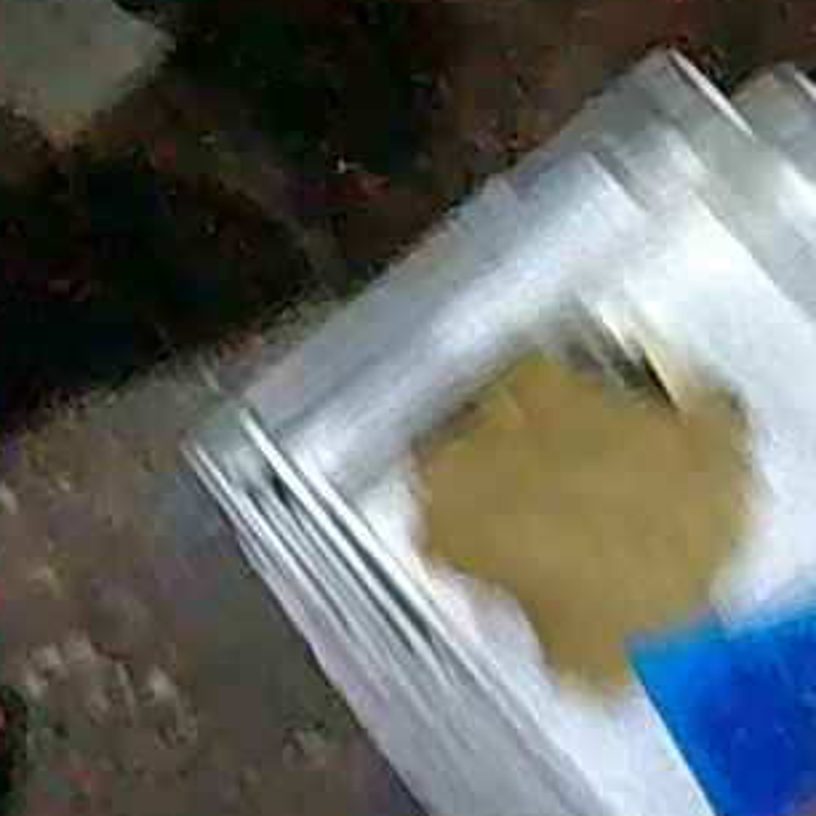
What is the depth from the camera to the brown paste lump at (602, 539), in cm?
83.9
